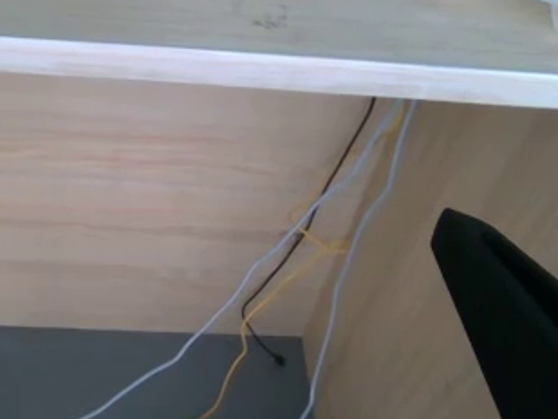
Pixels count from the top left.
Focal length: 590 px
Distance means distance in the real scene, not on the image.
[INFO] pixel (291, 331) distance from pixel (311, 83): 104.3cm
[INFO] lens-to-pixel (331, 322) distance: 112.3cm
[INFO] pixel (226, 253) depth: 109.3cm
[INFO] nearest pick (pixel (188, 344), pixel (311, 83)): pixel (311, 83)
[INFO] more distant of pixel (262, 248) / pixel (291, 331): pixel (291, 331)
[INFO] pixel (275, 322) distance to camera: 124.2cm
